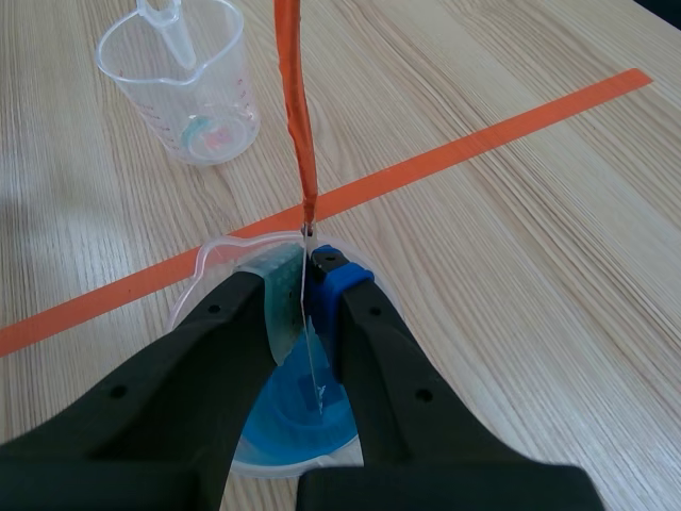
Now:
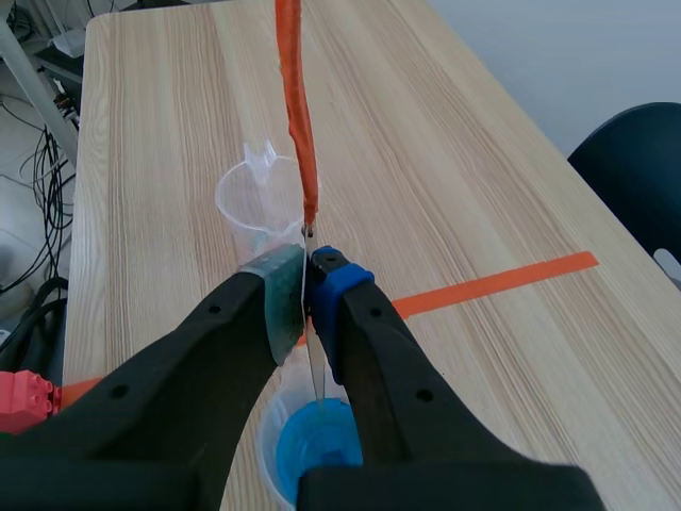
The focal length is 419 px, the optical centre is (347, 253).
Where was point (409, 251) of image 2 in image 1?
[390, 111]
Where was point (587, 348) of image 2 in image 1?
[657, 185]
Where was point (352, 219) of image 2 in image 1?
[312, 88]
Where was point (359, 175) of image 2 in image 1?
[314, 37]
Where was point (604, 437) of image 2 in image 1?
out of view
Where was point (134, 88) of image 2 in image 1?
out of view
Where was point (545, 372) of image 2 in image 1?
[602, 224]
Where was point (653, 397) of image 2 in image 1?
out of view
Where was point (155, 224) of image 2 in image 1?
[63, 139]
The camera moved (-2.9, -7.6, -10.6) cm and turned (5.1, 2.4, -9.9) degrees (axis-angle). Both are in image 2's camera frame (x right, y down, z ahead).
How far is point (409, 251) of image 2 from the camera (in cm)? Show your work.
In image 1: (390, 111)
Lens distortion: small
Without the rotation = (390, 111) rotated by (-5.1, -2.4, 9.9) degrees = (391, 159)
Parallax in y = 159 − 251 = -92 px
Pixels from centre = 159 − 253 = -94 px
Depth = (focal length × move down − pixels from centre × move ahead) ÷ parallax = (419 × (-7.6) − (-94) × (-10.6)) ÷ (-92) = (-3184.4 − 996.4) ÷ (-92) = -4180.8 ÷ (-92) = 45.4 cm
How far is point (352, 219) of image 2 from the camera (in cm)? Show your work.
In image 1: (312, 88)
Lens distortion: small
Without the rotation = (312, 88) rotated by (-5.1, -2.4, 9.9) degrees = (321, 124)
Parallax in y = 124 − 219 = -95 px
Pixels from centre = 124 − 253 = -129 px
Depth = (focal length × move down − pixels from centre × move ahead) ÷ parallax = (419 × (-7.6) − (-129) × (-10.6)) ÷ (-95) = (-3184.4 − 1367.4) ÷ (-95) = -4551.8 ÷ (-95) = 47.9 cm
